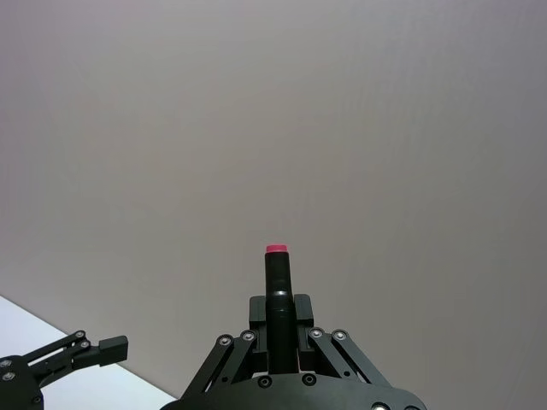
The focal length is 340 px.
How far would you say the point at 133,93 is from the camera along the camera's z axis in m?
0.410

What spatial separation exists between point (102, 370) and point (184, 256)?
201 mm

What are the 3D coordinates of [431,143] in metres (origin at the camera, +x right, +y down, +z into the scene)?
(0.131, -0.052, 0.277)

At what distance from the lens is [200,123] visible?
37.3cm

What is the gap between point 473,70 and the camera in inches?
10.15

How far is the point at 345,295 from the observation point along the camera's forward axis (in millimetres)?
323

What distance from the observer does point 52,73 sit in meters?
0.469

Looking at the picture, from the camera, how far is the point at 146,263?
42.9cm

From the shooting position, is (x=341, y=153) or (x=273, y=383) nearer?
(x=273, y=383)

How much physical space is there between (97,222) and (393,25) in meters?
0.424

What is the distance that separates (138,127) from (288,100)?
0.658ft

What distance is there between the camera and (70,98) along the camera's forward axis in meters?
0.459

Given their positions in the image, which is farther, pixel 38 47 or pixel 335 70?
pixel 38 47

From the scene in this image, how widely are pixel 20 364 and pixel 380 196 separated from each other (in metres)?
0.286

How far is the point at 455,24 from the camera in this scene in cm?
25.9

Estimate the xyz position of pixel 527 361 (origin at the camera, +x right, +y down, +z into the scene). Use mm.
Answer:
(203, 124, 265)

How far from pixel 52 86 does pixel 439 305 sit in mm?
553

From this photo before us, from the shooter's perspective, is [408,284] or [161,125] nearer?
[408,284]

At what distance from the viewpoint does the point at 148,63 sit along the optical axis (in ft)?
1.299

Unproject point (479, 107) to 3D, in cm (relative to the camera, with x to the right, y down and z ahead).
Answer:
(16.1, -7.6, 25.9)

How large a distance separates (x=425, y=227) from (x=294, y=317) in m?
0.187

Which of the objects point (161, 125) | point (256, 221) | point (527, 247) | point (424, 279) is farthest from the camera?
point (161, 125)

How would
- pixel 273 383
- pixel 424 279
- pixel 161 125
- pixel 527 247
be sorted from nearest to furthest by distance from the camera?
pixel 273 383, pixel 527 247, pixel 424 279, pixel 161 125
